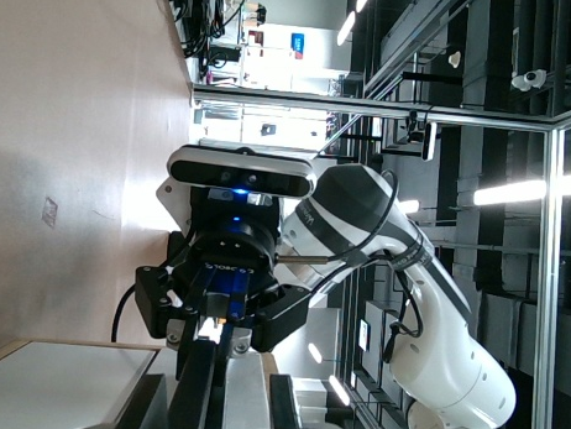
[request] Find the distance between the surface at (x=387, y=188) and the camera. Tell me briefly.
[reply] It's about 22.2in away.
[request] How much more remote from the camera is the surface at (x=182, y=284) than the surface at (x=169, y=324)? Tell me briefly.
[reply] By about 1.9in.
[request] what is distance between the surface at (x=387, y=188) and the surface at (x=245, y=235)
Tell me briefly.
[reply] Close to 10.6in.
[request] What is the depth value of the surface at (x=214, y=293)? Tell me briefly.
[reply] The depth is 12.6in.
[request] Next: depth of the surface at (x=245, y=235) minus depth of the surface at (x=74, y=388). Tell me briefly.
[reply] 2.4in.
[request] Could you estimate how far the surface at (x=529, y=127) is from the camera? Tell me briefly.
[reply] Around 62.1in.
[request] distance from the surface at (x=214, y=293) to the surface at (x=74, y=388)? Tell me briefly.
[reply] Best guess: 4.1in.
